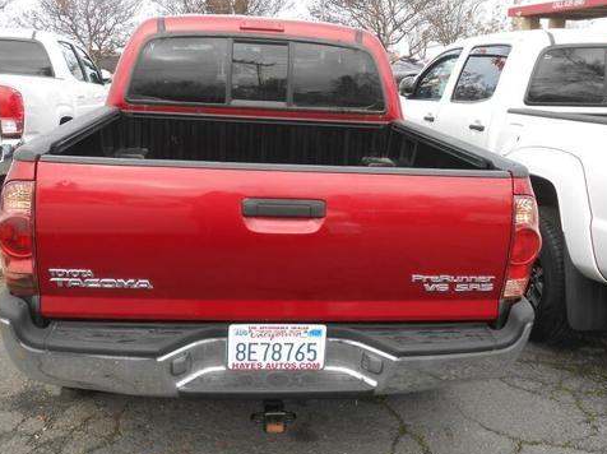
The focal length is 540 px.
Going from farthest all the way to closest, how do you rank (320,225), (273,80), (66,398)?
1. (273,80)
2. (66,398)
3. (320,225)

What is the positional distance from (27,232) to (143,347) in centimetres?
56

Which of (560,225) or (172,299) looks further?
(560,225)

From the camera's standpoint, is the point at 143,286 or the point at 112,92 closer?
the point at 143,286

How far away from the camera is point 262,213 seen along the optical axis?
188cm

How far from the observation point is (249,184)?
1867mm

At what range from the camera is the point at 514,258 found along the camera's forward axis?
2.08 meters

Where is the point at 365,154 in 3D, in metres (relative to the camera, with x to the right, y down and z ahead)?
(0.40, -0.47, 3.56)

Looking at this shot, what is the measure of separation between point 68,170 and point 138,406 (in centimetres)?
146

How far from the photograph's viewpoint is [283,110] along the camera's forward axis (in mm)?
3412

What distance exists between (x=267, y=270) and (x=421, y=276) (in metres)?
0.57

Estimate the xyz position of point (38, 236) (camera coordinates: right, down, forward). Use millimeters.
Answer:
(-899, 32, 1839)

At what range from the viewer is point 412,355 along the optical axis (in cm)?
202

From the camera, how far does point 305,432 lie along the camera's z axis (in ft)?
8.63

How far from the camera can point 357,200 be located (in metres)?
1.90

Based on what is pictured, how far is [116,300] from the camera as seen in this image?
197cm

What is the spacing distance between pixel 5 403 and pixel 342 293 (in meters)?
1.92

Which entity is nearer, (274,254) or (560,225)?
(274,254)

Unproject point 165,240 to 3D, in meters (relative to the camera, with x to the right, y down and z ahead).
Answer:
(-0.48, 0.05, 1.87)

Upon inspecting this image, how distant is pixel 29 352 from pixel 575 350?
10.4 ft

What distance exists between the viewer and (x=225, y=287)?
1967 millimetres

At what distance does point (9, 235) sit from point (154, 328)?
60cm

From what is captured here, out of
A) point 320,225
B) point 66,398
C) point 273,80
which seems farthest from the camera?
point 273,80
